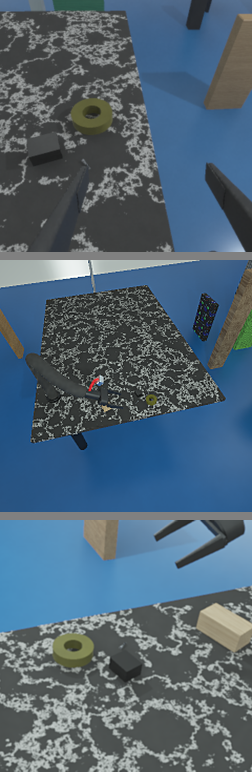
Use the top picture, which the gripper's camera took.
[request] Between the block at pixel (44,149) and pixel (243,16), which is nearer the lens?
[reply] the block at pixel (44,149)
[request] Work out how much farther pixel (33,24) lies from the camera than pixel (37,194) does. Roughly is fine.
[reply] 320 millimeters
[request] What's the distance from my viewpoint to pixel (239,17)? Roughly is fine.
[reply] 1172 millimeters
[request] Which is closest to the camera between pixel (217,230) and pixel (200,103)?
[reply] pixel (217,230)
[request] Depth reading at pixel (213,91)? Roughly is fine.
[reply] 1509 millimeters
